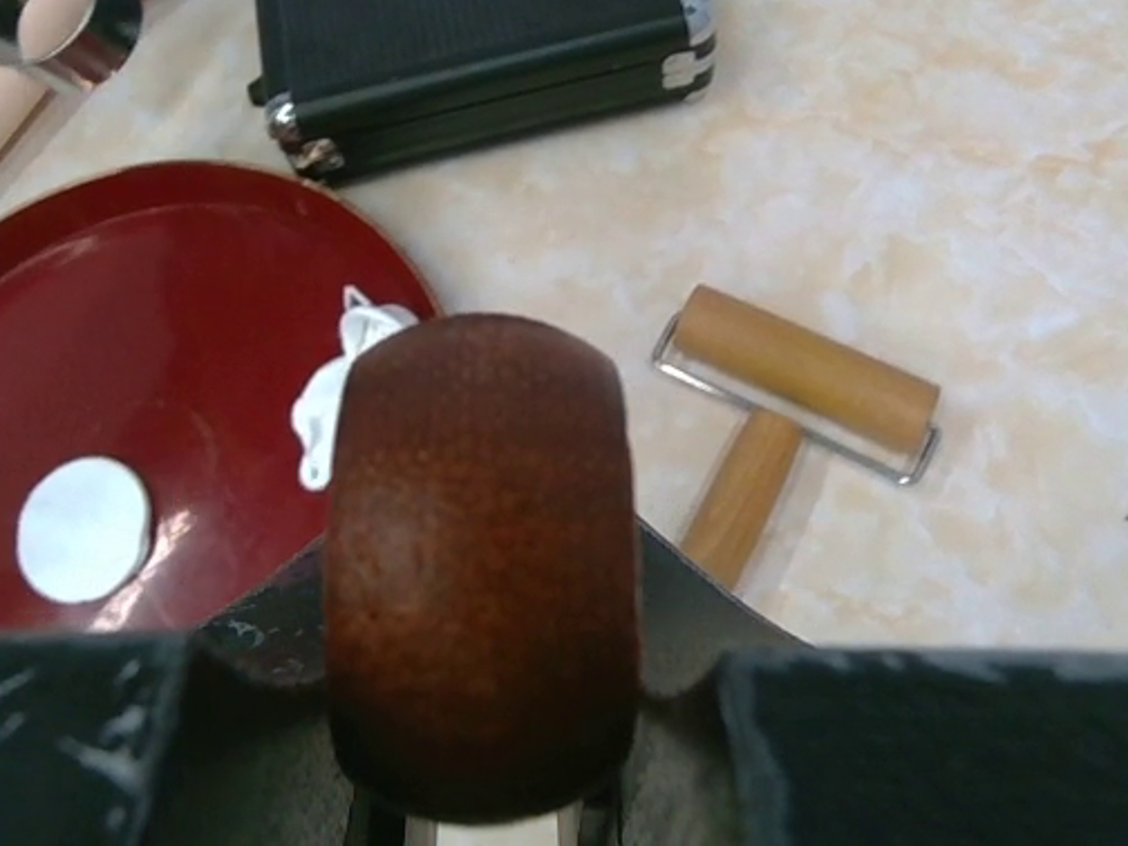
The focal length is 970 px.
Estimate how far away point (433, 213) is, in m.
0.470
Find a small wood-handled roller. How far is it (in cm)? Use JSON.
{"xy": [735, 352], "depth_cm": 39.7}
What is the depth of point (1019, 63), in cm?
46.9
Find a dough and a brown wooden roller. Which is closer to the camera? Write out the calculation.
Dough: at (83, 533), depth: about 41.1 cm
Brown wooden roller: at (484, 533), depth: about 7.1 cm
Depths: 7.1 < 41.1
Closer: brown wooden roller
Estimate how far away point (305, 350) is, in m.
0.442
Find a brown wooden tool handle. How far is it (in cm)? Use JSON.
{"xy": [755, 466], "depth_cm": 37.3}
